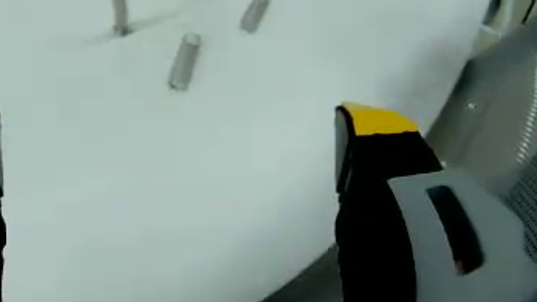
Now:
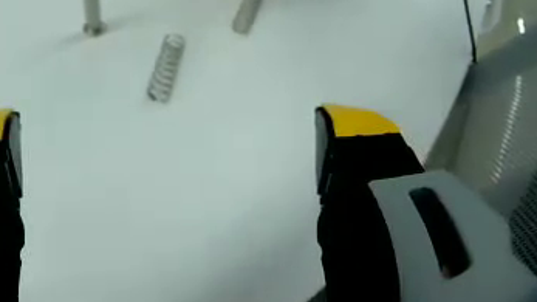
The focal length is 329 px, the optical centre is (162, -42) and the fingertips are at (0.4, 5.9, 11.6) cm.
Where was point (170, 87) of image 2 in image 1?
[189, 80]
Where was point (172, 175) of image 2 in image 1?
[191, 155]
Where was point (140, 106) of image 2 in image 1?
[162, 97]
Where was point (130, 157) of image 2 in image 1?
[154, 139]
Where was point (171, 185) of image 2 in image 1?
[189, 163]
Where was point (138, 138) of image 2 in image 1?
[161, 123]
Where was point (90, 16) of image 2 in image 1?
[118, 19]
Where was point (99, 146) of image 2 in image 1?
[127, 130]
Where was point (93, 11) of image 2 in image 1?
[121, 14]
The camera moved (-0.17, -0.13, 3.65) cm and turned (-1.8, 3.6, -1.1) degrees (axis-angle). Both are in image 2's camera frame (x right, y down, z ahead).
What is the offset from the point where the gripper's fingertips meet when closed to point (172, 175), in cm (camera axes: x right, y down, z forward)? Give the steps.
Same point in image 1: (191, 155)
Lens distortion: too large to triangulate
Depth by eye ≈ 15.8 cm
Right of the camera ≈ 0.6 cm
Down from the camera ≈ 12.4 cm
Offset = (right, down, depth) − fingertips = (0.6, 12.4, 15.8) − (0.4, 5.9, 11.6) = (0.2, 6.5, 4.2) cm
If I closed now, would that point be between the fingertips? no
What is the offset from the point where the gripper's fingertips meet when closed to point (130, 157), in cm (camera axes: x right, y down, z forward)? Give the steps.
Same point in image 1: (154, 139)
Lens distortion: too large to triangulate
Depth by eye ≈ 16.6 cm
Right of the camera ≈ -1.9 cm
Down from the camera ≈ 11.6 cm
Offset = (right, down, depth) − fingertips = (-1.9, 11.6, 16.6) − (0.4, 5.9, 11.6) = (-2.3, 5.7, 5.0) cm
If I closed now, would that point be between the fingertips? no
